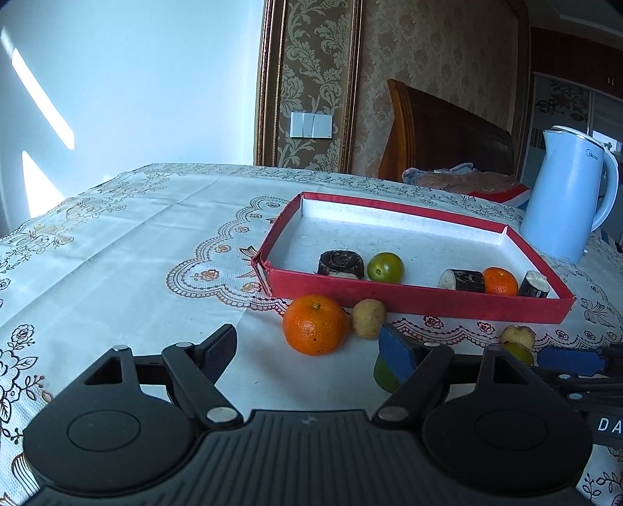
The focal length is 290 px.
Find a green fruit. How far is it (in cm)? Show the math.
Location: (386, 267)
Edge pixels: (367, 265), (404, 269)
Size in pixels = sqrt((404 - 367)**2 + (269 - 265)**2) = 37 px
Actual size ~ 3.4 cm
Depth = focal length * actual size / size in pixels = 290 * 3.4 / 37 = 26.6 cm
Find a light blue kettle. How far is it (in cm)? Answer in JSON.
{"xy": [552, 201], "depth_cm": 36.6}
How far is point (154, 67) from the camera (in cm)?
64.0
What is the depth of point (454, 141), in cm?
140.7
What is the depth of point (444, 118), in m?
1.32
